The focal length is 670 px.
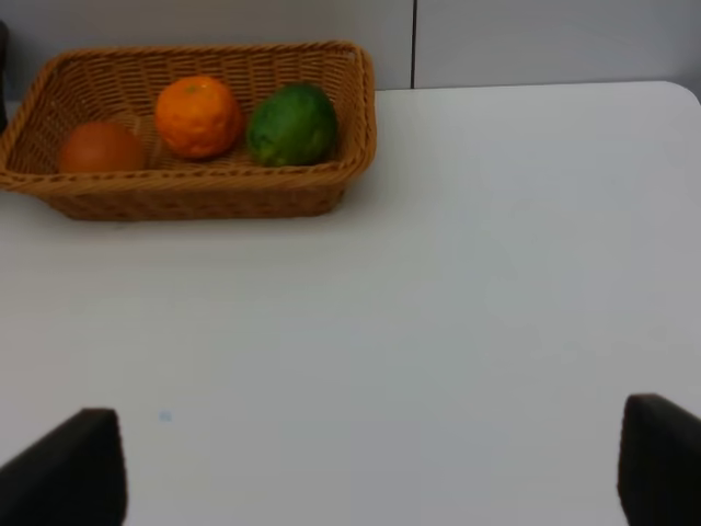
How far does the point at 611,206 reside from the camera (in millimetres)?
534

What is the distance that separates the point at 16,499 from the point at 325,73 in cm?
56.0

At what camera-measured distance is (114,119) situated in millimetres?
621

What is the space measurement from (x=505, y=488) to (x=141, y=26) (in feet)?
1.629

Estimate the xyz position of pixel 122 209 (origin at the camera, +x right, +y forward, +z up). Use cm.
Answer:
(-18.1, 52.6, 4.2)

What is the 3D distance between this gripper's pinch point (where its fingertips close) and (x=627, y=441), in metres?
0.045

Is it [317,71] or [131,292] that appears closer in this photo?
[131,292]

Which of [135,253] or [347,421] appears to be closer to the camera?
[347,421]

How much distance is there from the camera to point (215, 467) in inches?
15.73

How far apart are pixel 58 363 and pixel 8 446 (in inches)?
2.45

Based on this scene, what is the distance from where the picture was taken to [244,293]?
0.490 meters

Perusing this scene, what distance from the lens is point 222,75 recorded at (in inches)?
23.89

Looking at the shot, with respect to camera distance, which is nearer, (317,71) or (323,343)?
(323,343)

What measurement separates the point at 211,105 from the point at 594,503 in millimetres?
403

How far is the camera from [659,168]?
22.15 inches

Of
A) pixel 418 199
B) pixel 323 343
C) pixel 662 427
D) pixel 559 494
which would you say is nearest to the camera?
pixel 662 427

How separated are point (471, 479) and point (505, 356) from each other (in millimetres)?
90

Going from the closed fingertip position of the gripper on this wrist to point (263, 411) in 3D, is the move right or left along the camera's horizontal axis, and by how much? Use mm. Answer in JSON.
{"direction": "left", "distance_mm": 59}

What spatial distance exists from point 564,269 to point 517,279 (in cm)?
3.7

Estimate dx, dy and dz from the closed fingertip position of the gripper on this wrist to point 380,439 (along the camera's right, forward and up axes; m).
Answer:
(0.014, 0.287, -0.077)

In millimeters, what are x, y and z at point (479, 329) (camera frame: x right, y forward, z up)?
(87, 459, -45)

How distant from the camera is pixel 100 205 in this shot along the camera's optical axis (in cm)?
52.0

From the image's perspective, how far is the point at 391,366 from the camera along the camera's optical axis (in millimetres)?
441

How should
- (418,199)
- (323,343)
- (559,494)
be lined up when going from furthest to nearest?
(418,199) > (323,343) > (559,494)

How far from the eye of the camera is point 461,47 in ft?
2.050

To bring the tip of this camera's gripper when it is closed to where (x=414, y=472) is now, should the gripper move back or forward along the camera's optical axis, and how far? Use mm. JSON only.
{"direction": "forward", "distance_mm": 272}

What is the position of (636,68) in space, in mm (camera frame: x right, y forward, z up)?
(270, 641, 186)
